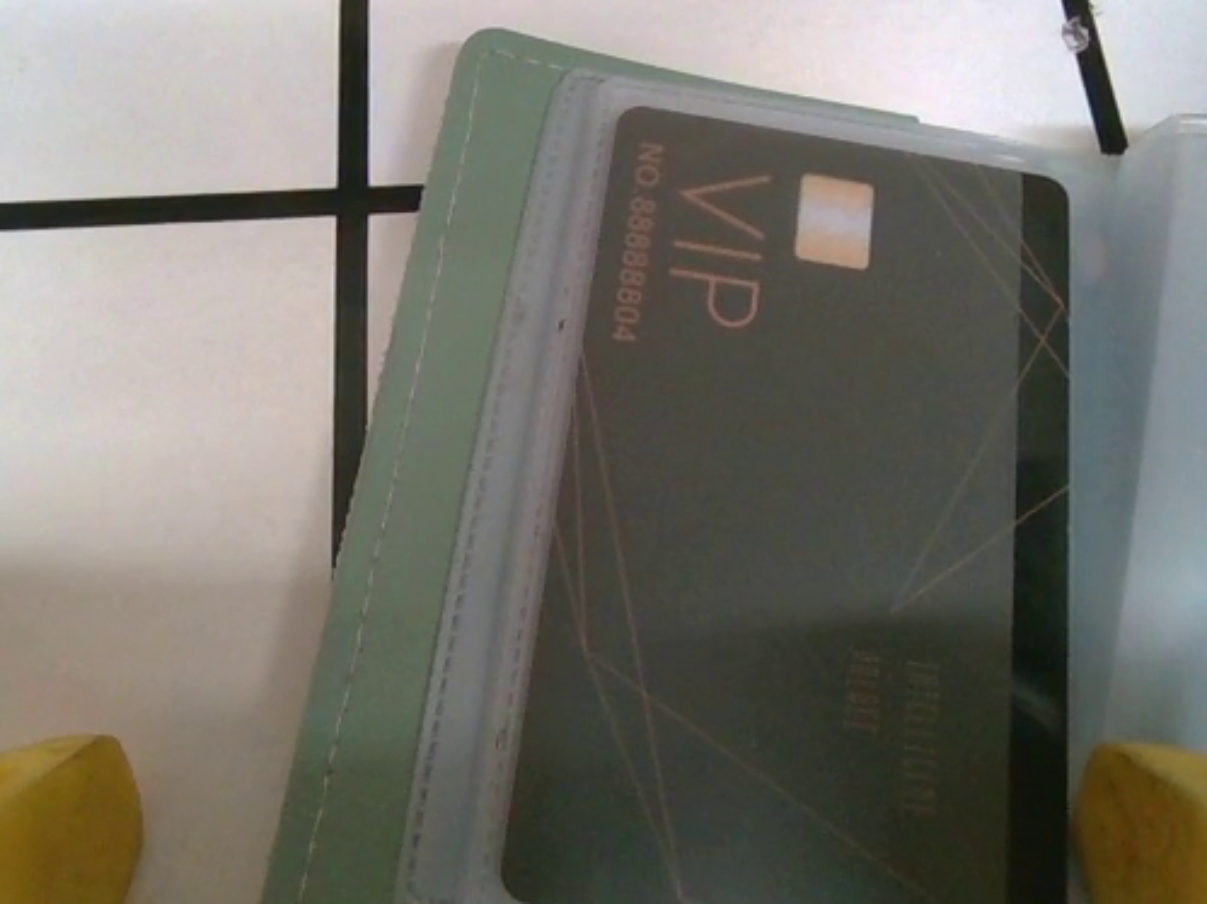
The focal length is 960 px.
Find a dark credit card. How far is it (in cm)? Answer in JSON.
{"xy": [794, 726], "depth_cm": 9.3}
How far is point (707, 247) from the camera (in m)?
0.107
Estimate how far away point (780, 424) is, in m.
0.101
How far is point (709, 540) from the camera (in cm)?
9.8
